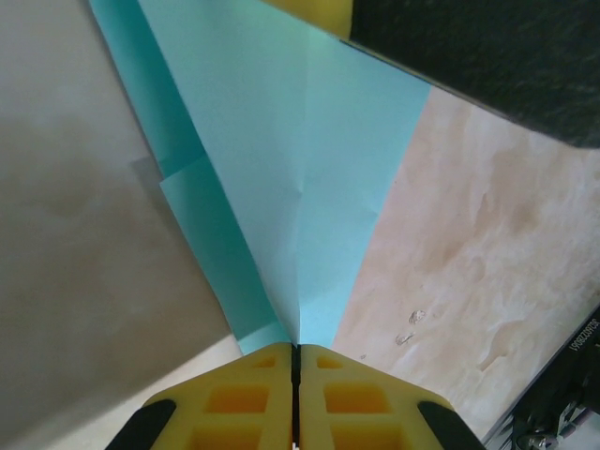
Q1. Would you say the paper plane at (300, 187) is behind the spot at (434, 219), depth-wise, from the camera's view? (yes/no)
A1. No.

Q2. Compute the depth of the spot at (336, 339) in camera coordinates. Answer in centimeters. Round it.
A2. About 13 centimeters.

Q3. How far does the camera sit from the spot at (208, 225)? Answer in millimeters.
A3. About 90 millimeters.

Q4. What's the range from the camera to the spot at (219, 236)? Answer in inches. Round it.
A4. About 4 inches.

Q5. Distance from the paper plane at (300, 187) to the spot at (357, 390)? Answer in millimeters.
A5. About 53 millimeters.

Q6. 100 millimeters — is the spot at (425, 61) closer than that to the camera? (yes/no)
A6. Yes.

